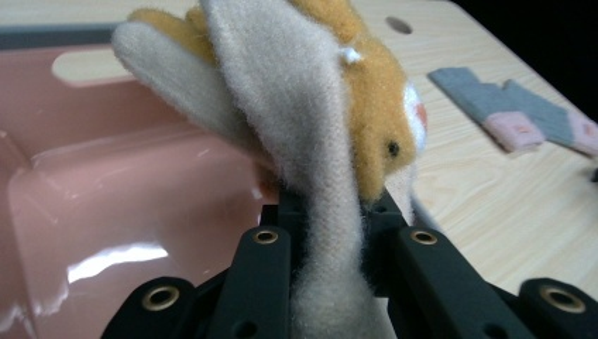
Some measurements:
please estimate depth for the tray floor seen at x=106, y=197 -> 20.6 cm.
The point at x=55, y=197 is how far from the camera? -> 19.5 cm.
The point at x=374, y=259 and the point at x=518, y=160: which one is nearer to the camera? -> The point at x=374, y=259.
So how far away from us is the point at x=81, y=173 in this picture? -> 20.8 cm.
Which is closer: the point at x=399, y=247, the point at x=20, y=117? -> The point at x=399, y=247.
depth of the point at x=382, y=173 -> 9.2 cm.
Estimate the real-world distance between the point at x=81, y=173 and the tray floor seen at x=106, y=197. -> 2.5 cm.
